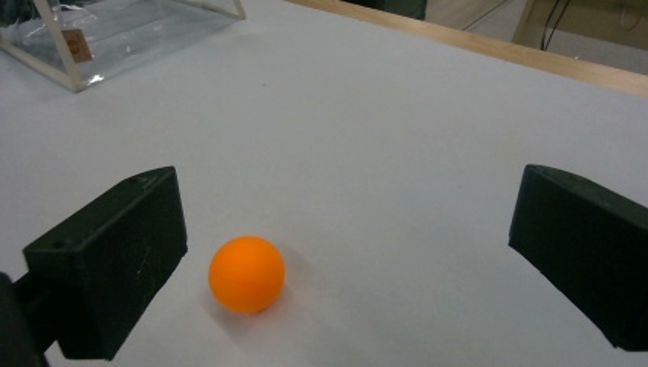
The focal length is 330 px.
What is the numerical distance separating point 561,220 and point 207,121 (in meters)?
0.291

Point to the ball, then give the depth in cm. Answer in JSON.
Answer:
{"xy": [246, 274], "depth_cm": 16.4}

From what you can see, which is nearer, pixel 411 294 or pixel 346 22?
pixel 411 294

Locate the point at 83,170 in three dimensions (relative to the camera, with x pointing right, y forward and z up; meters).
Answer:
(-0.193, 0.266, 0.010)

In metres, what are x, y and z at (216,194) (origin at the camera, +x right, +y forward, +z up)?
(-0.078, 0.242, -0.009)

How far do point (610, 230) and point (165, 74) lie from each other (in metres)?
0.412

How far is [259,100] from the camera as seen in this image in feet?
1.081

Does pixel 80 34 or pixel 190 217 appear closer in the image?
pixel 190 217

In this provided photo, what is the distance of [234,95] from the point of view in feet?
1.106

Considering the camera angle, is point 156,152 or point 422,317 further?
point 156,152

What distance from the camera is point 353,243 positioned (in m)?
0.209

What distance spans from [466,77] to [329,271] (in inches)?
10.43

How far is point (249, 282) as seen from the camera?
0.534 feet

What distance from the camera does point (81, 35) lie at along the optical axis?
1.103 feet

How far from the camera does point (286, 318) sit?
0.583 feet

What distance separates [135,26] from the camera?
1.551ft

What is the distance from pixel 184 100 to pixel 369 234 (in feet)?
0.785

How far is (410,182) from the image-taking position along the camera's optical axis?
24.4 cm

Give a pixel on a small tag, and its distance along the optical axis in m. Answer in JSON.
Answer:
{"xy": [75, 45], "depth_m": 0.338}
